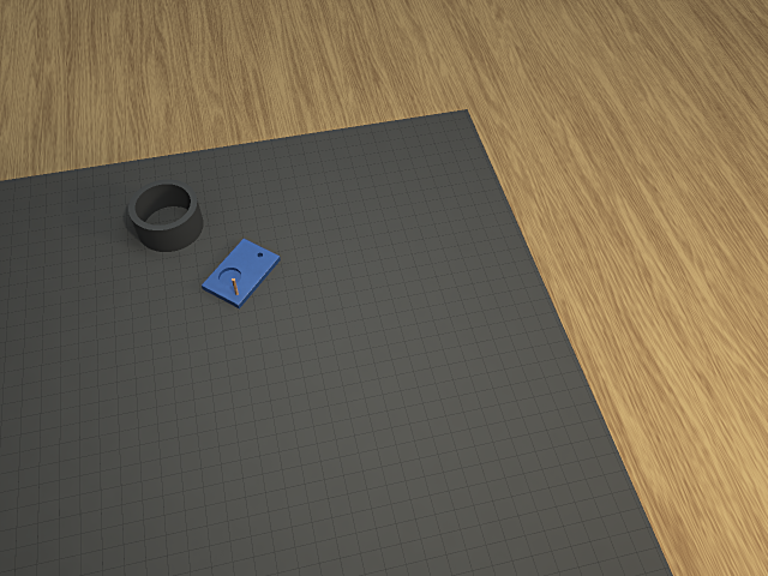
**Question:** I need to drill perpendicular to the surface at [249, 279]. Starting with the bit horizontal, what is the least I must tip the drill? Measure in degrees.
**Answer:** 89

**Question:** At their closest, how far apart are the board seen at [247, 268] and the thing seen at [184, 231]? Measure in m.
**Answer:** 0.06

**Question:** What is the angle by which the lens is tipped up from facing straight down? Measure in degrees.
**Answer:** 35

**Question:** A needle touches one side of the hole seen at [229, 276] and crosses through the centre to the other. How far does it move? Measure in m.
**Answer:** 0.03

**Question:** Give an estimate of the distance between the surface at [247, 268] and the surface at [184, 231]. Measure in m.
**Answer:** 0.10

